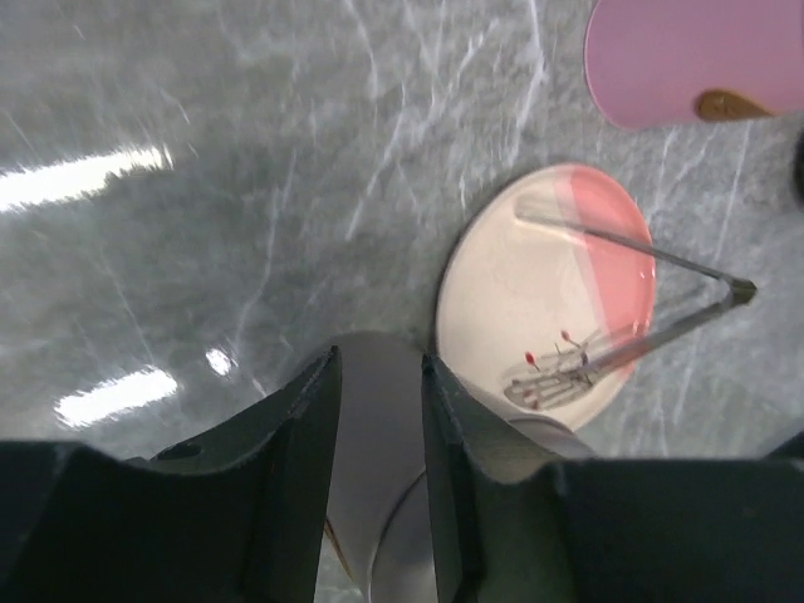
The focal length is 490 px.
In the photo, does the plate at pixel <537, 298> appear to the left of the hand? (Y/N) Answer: N
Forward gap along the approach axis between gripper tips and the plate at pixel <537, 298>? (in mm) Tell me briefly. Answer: The plate at pixel <537, 298>: 151 mm.
